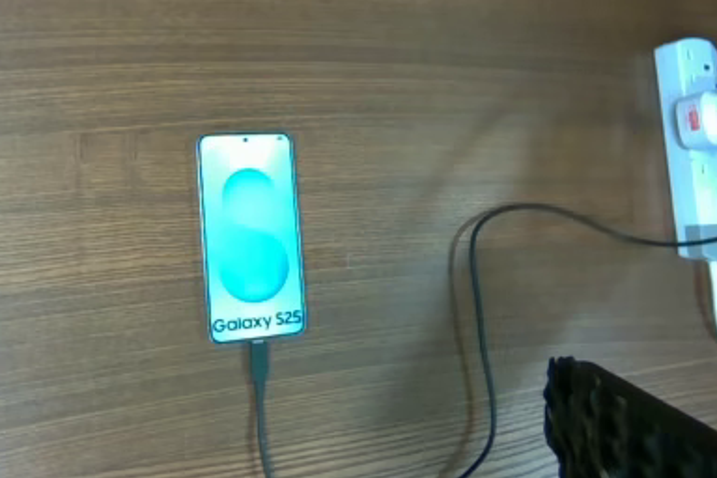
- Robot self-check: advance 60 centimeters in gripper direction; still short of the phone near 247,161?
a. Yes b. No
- b
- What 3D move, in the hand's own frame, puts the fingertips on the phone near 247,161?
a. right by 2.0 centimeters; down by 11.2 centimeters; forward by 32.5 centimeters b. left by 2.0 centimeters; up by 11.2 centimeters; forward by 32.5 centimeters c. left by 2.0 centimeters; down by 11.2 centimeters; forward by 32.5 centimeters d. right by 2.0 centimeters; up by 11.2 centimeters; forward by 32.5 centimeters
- c
